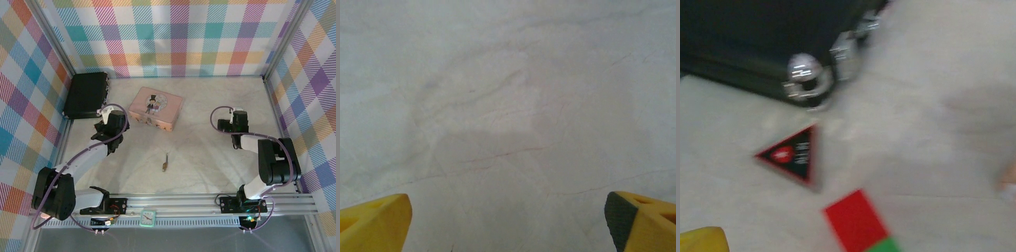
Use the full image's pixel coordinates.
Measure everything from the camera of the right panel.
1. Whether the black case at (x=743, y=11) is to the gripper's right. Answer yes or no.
no
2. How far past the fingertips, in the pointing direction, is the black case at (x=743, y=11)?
Only counting the approach direction, the black case at (x=743, y=11) is forward of the fingertip plane by 21.2 cm.
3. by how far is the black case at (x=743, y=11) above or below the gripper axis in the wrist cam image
Viewed through the wrist-mounted camera, the black case at (x=743, y=11) is displaced vertically from the gripper's boresight by 4.9 cm up.
